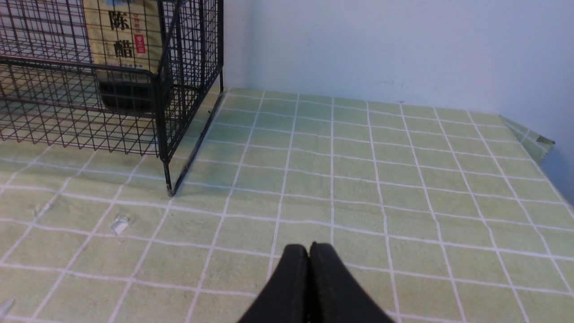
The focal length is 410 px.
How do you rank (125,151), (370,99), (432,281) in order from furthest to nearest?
1. (370,99)
2. (125,151)
3. (432,281)

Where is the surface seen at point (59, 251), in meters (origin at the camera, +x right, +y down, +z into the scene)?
(-0.183, 0.064, 0.317)

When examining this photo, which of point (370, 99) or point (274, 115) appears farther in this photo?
point (370, 99)

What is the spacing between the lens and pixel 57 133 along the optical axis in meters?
0.44

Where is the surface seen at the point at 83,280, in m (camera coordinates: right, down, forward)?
(-0.154, 0.081, 0.297)

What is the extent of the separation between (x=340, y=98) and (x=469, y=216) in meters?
0.27

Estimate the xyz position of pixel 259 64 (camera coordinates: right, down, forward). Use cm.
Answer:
(-5.1, -14.6, 56.9)

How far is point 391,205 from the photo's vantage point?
1.313ft

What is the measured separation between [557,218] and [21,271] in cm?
47.6

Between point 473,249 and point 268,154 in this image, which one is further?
point 268,154

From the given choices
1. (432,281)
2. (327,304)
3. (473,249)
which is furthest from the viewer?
(473,249)

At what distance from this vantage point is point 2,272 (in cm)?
29.5

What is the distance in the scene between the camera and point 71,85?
54.8 centimetres

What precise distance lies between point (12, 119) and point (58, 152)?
94 mm

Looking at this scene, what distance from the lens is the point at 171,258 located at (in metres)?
0.32

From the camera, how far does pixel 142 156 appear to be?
1.409 feet

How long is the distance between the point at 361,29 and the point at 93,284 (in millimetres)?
429

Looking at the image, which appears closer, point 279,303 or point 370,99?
point 279,303

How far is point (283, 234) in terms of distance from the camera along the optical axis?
1.155 feet

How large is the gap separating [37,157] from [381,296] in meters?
0.36

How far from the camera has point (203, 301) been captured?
0.951ft

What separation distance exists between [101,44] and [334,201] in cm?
26.2

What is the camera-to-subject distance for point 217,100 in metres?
0.55
